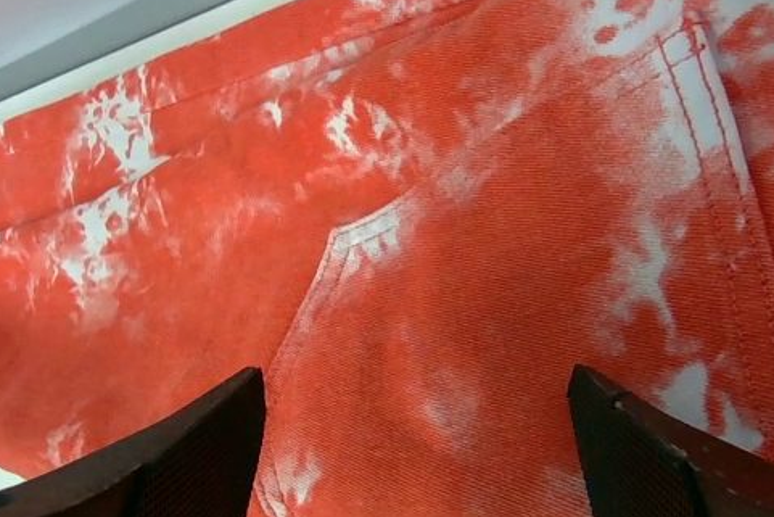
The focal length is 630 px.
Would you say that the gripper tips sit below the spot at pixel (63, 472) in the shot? No.
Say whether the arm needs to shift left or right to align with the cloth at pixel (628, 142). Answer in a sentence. To center on the cloth, the arm must translate right.
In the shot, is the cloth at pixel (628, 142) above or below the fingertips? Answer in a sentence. The cloth at pixel (628, 142) appears above the fingertips in the shot.
